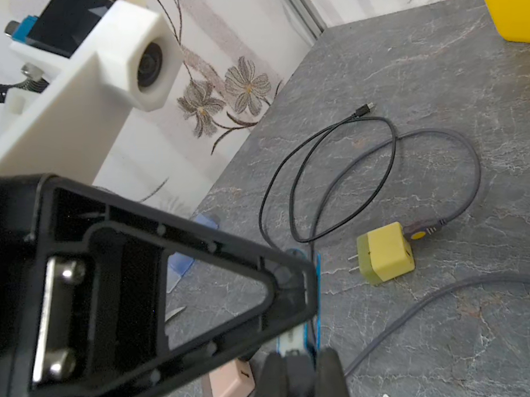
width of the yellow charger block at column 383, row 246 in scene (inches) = 1.8
